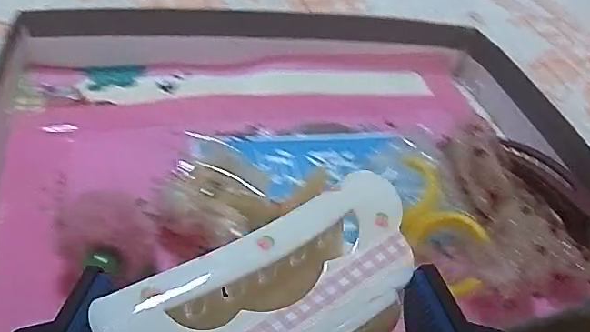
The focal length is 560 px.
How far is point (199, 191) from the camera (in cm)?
21.8
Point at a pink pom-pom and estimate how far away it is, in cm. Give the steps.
Position in the image: (103, 220)
Opposite edges: (56, 238), (155, 238)
Apparent size = 155 - 56 = 99 px
Actual size ≈ 3.6 cm
Distance from the camera = focal length * actual size / apparent size = 560 * 3.6 / 99 = 20.4 cm
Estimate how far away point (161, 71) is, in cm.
32.6
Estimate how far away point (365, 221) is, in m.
0.12
